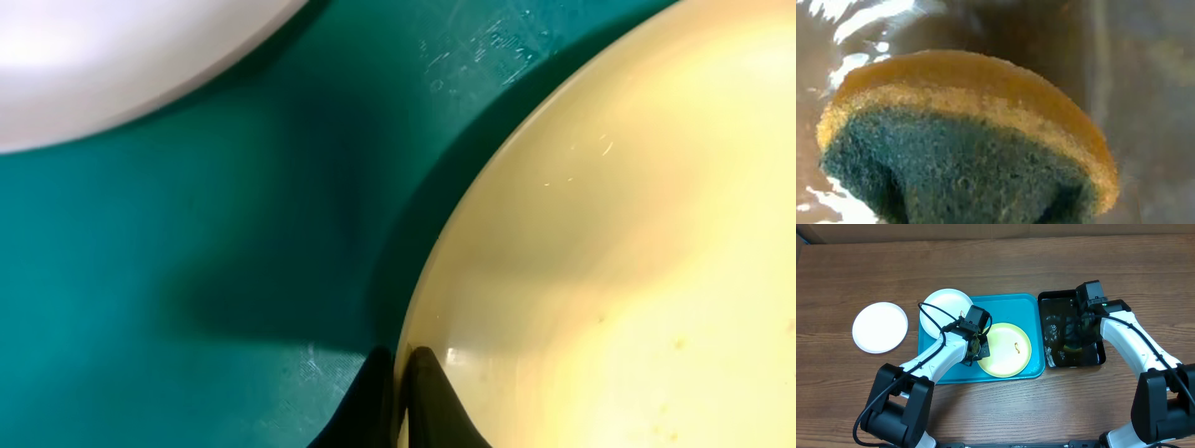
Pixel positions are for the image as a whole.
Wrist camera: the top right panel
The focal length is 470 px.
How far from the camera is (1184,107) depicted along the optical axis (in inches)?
5.70

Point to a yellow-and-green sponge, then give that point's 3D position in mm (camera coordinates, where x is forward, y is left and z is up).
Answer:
(967,149), at (76, 5, -6)

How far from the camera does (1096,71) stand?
14.1 centimetres

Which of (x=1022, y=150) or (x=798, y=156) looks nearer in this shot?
(x=1022, y=150)

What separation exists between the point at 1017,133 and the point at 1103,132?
0.075 m

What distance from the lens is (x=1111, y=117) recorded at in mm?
146

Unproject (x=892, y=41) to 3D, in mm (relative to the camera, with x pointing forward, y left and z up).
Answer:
(137, 31, 21)

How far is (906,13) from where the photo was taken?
5.28 inches

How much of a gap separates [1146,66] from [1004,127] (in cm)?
7.8

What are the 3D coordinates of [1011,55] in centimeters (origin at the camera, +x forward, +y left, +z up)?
(13.8, -0.5, 1.7)

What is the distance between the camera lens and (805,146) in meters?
0.147

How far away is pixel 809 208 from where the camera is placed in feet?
0.508

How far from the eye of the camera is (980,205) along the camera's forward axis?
7.7 centimetres

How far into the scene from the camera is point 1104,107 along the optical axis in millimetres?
144

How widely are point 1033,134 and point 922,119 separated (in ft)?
0.061

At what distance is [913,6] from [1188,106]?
0.282ft

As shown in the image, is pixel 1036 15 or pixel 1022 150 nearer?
pixel 1022 150
